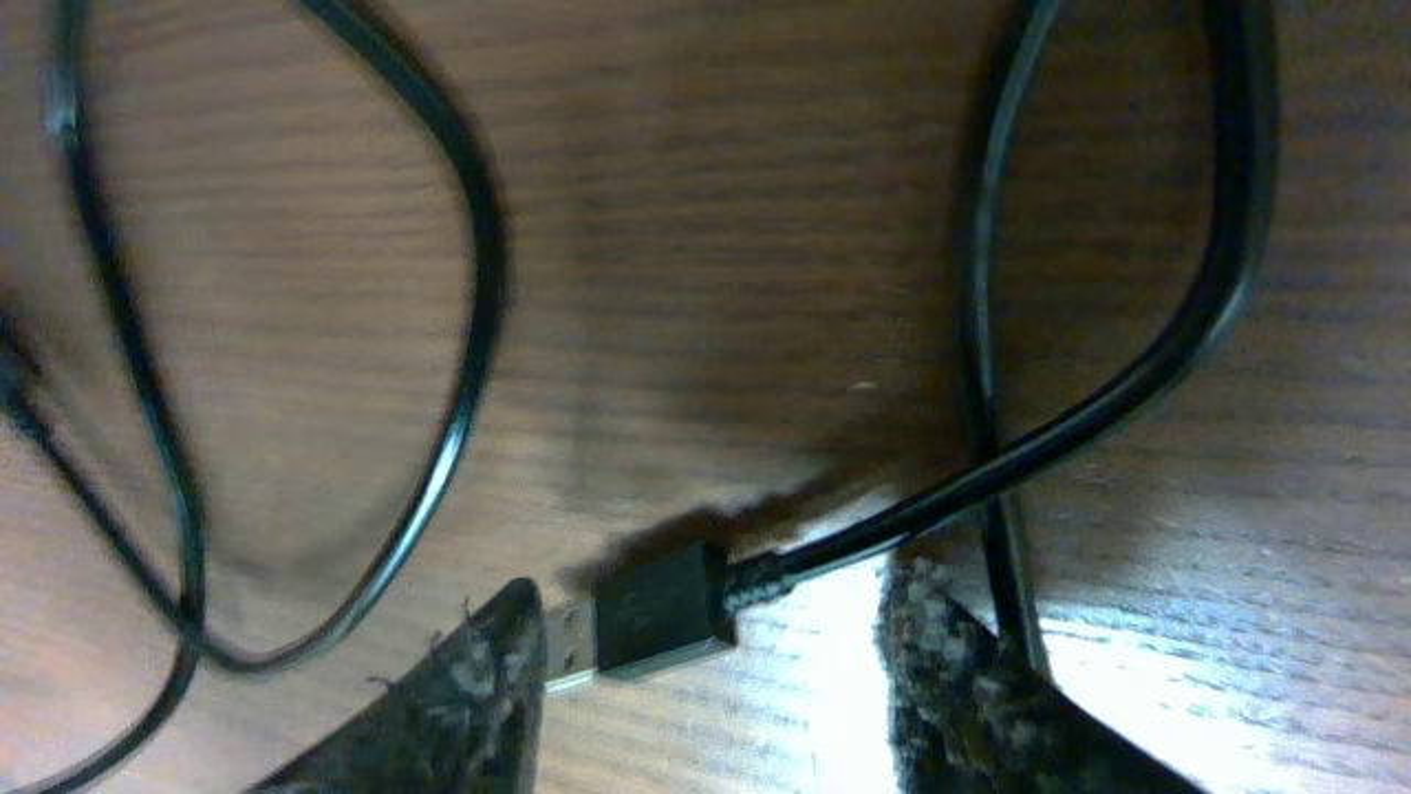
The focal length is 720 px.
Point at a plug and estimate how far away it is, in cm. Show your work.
Location: (649, 625)
Opposite edges: (620, 573), (651, 672)
Span in pixels = √((651 − 620)² + (672 − 573)²) = 104 px
Real span ≈ 1.5 cm
Distance from the camera = focal length × real span / span in pixels = 720 × 1.5 / 104 = 10.4 cm
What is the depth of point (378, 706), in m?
0.064
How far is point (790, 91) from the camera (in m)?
0.082
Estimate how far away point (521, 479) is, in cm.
11.6
